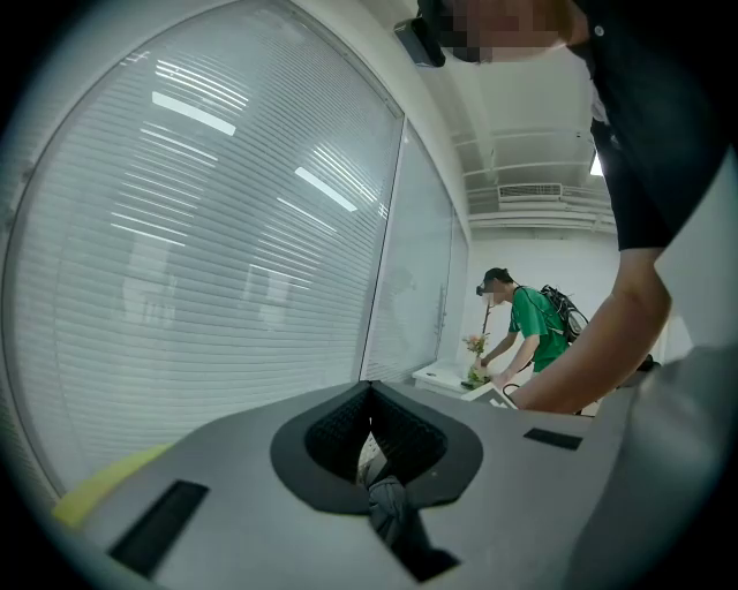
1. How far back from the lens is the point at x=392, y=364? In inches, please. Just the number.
34.7
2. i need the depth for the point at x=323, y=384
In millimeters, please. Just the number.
564
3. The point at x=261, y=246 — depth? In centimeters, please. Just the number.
38.7
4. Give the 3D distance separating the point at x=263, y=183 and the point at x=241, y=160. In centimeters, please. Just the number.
8.4
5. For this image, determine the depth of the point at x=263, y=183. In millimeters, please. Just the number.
364
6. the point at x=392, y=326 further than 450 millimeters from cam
Yes
